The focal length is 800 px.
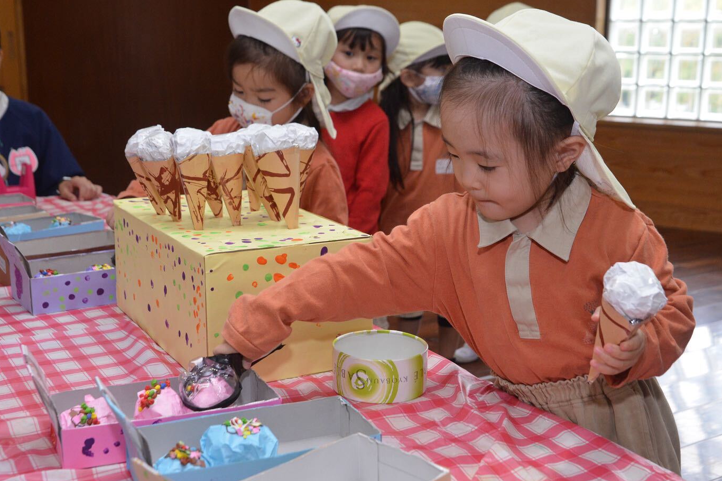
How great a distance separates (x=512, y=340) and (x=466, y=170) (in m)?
0.28

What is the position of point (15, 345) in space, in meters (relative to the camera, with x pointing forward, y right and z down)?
(1.38, -0.59, 0.18)

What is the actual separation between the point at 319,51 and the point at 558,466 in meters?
1.28

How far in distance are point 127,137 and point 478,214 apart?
183 inches

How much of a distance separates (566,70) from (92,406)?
75cm

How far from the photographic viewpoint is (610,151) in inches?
213

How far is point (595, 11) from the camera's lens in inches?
205

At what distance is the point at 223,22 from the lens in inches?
234

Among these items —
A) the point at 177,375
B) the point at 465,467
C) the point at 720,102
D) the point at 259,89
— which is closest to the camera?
the point at 465,467

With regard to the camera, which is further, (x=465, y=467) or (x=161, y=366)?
(x=161, y=366)

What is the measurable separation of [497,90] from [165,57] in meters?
4.96

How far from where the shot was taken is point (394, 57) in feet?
9.51

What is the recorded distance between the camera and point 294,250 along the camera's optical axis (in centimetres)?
127

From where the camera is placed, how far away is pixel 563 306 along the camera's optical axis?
1.16 m

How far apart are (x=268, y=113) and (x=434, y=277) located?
0.79m

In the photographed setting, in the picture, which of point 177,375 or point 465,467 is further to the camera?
point 177,375

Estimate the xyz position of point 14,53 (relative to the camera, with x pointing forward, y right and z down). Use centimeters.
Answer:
(487, -210, -113)

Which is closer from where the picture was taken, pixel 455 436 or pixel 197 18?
pixel 455 436

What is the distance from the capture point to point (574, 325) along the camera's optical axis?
1.16 metres

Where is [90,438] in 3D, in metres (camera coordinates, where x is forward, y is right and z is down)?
(0.98, -0.33, 0.24)

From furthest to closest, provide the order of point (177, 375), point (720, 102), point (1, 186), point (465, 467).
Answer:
point (720, 102) > point (1, 186) > point (177, 375) > point (465, 467)

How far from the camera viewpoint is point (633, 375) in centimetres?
100

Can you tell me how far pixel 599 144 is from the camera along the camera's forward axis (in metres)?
4.65
